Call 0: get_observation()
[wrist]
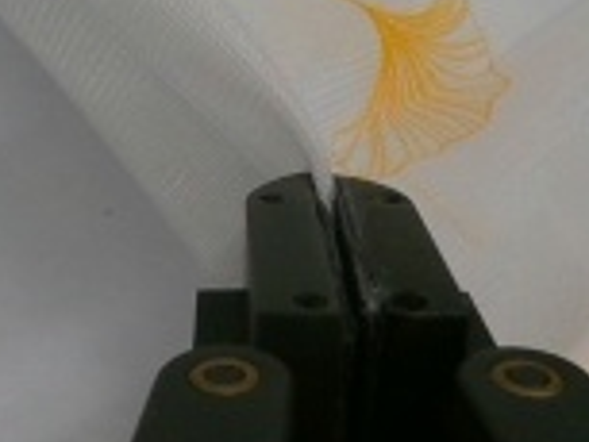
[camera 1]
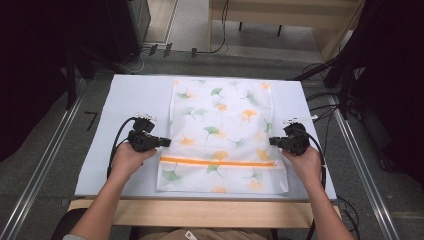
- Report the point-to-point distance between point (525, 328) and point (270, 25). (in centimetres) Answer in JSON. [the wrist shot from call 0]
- {"value_cm": 8.0}
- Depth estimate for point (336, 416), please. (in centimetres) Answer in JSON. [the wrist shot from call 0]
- {"value_cm": 8.2}
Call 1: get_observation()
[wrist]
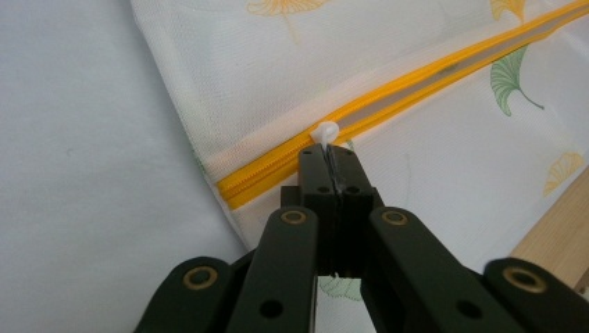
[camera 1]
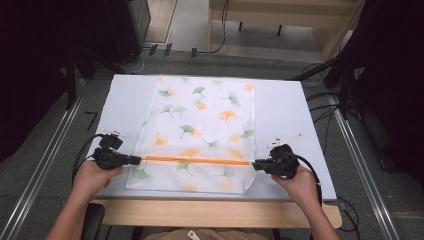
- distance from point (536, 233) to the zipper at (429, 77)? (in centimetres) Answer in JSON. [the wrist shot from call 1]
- {"value_cm": 13.0}
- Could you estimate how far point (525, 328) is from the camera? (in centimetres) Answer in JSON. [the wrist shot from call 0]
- {"value_cm": 17.3}
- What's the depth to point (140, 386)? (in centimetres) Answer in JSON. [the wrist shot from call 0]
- {"value_cm": 13.9}
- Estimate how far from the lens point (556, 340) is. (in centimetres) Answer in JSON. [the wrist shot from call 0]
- {"value_cm": 17.6}
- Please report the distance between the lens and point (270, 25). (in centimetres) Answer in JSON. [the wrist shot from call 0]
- {"value_cm": 16.6}
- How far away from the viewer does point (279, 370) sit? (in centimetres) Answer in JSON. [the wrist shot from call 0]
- {"value_cm": 7.3}
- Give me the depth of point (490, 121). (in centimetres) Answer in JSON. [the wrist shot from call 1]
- {"value_cm": 19.2}
